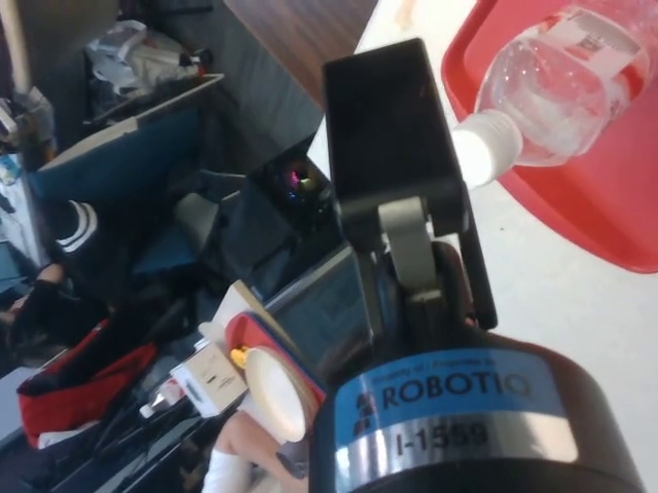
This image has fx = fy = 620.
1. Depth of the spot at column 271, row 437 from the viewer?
163.6 cm
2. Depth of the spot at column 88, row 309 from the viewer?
265.8 cm
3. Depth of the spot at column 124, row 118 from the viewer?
228.2 cm
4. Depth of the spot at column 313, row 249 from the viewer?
168.3 cm
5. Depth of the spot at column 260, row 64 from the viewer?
206.5 cm
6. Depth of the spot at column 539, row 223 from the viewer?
59.2 cm
